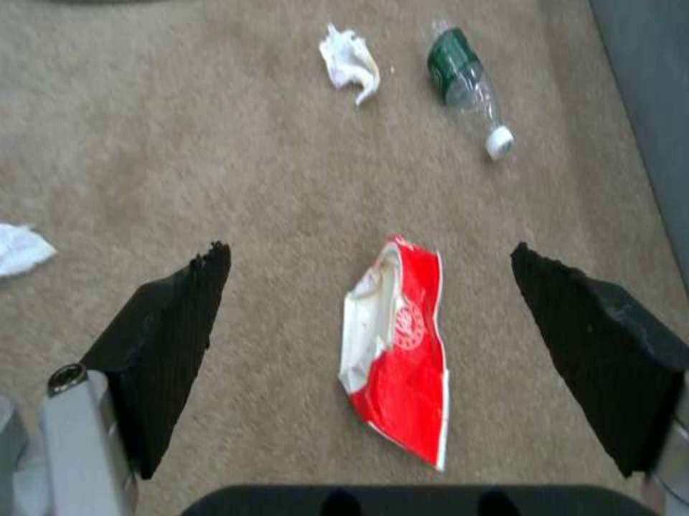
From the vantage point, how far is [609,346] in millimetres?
84

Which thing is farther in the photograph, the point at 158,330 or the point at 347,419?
the point at 347,419

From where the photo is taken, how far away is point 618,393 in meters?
0.08

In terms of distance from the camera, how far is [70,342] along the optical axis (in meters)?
0.28

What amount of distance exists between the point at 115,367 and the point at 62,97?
16.83 inches

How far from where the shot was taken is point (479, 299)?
0.38m

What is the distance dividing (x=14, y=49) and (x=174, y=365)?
0.48 m

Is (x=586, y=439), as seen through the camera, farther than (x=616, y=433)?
Yes

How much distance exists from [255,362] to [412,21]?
48.7 centimetres

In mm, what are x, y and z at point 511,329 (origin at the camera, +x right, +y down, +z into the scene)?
(179, 57, 376)

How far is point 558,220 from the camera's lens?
46.1 centimetres

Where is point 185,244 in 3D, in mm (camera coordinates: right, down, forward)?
(-156, -11, 338)

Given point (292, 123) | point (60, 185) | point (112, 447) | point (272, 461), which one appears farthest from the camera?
point (292, 123)

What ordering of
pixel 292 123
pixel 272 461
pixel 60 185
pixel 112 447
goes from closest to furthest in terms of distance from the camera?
1. pixel 112 447
2. pixel 272 461
3. pixel 60 185
4. pixel 292 123

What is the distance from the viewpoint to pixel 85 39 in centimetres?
41.4

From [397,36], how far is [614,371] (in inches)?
21.32

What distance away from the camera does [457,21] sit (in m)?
0.60

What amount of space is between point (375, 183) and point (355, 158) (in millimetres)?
35

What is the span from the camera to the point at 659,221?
50.7 cm

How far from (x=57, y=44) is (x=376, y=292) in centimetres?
42.6

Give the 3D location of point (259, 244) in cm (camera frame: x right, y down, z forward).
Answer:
(-8.8, -1.2, 35.5)

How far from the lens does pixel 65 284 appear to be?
29.9 cm

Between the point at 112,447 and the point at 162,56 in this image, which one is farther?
the point at 162,56
